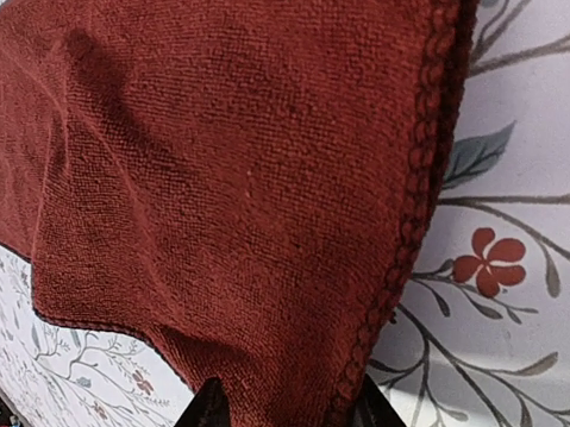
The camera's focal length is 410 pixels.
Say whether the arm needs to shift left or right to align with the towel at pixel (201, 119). My answer: left.
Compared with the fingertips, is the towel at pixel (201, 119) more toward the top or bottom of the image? The towel at pixel (201, 119) is closer to the top edge than the fingertips.
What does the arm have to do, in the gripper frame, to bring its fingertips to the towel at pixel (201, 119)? You'd move 0.022 m left, 0.059 m up and 0.038 m forward.
